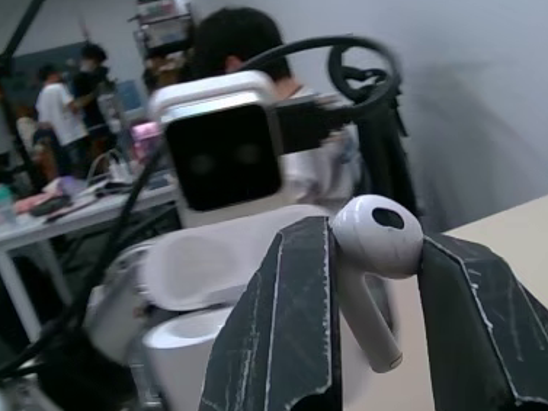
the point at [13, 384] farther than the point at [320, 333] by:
10.2in
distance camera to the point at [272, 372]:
2.4in
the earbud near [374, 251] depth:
3.7in
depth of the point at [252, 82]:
8.6in
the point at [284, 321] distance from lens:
2.6in
